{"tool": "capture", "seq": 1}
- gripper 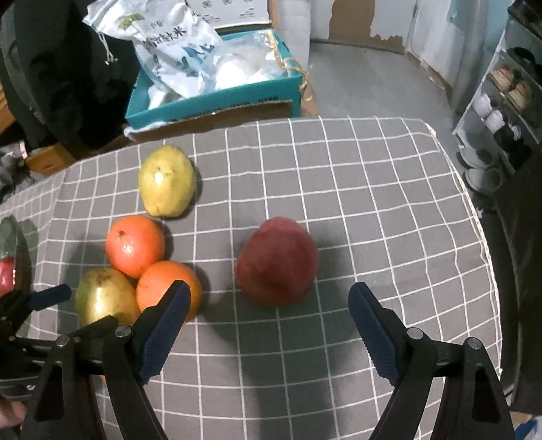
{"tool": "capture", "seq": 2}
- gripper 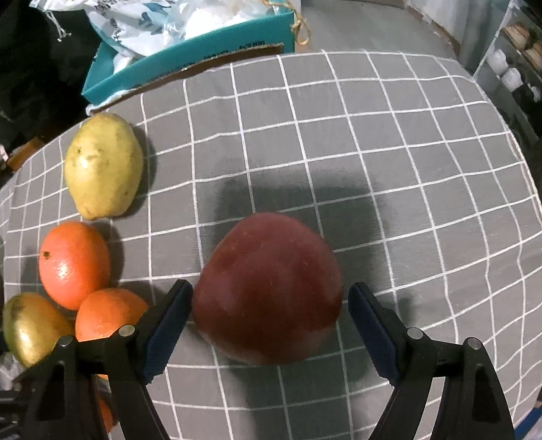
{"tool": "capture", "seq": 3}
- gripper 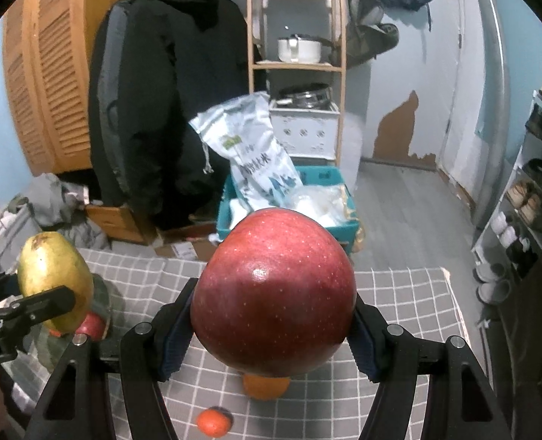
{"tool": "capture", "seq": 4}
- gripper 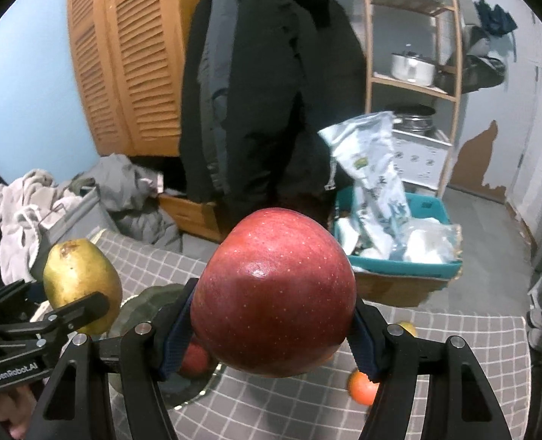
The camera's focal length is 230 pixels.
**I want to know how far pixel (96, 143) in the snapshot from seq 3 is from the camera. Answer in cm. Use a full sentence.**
The picture puts pixel (96, 143) in the snapshot from seq 3 at a depth of 55.8 cm.

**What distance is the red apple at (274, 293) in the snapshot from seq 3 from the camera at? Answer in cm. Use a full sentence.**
Along the camera's viewing axis, the red apple at (274, 293) in the snapshot from seq 3 is 6.5 cm out.

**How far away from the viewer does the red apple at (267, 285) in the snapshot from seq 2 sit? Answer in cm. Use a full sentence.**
The distance from the camera to the red apple at (267, 285) in the snapshot from seq 2 is 7.6 cm.

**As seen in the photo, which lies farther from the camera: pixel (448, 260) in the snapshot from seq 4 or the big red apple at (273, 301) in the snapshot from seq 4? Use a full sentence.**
Given pixel (448, 260) in the snapshot from seq 4 and the big red apple at (273, 301) in the snapshot from seq 4, the farther one from the lens is pixel (448, 260) in the snapshot from seq 4.

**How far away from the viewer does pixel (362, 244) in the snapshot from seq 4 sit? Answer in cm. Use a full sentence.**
Along the camera's viewing axis, pixel (362, 244) in the snapshot from seq 4 is 56.8 cm out.

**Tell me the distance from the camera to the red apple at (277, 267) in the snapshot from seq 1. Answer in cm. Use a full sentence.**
The picture puts the red apple at (277, 267) in the snapshot from seq 1 at a depth of 16.1 cm.

